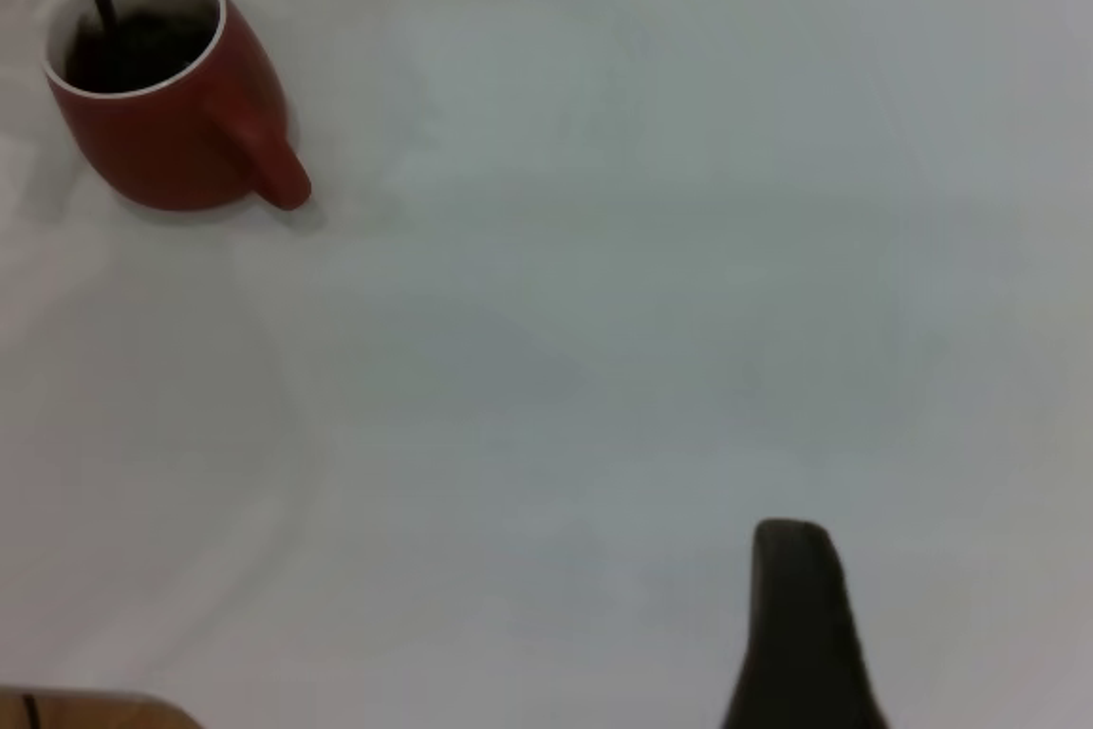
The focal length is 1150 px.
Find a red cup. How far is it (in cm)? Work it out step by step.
Location: (192, 141)
Edges: (85, 153), (266, 58)
Span in pixels = √((266 − 85)² + (153 − 58)²) = 204 px
Actual span ≈ 9.2 cm
Distance from the camera = focal length × actual span / span in pixels = 1150 × 9.2 / 204 = 51.9 cm
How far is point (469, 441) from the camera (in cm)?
50.3
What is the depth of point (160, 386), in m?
0.518
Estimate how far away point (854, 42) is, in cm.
61.2
